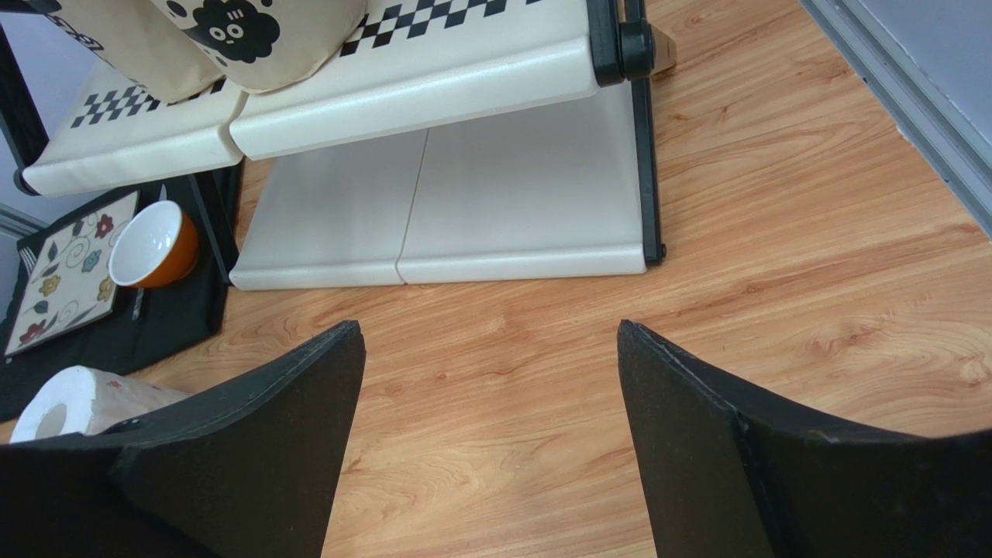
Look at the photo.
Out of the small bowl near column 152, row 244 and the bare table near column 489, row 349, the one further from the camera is the small bowl.
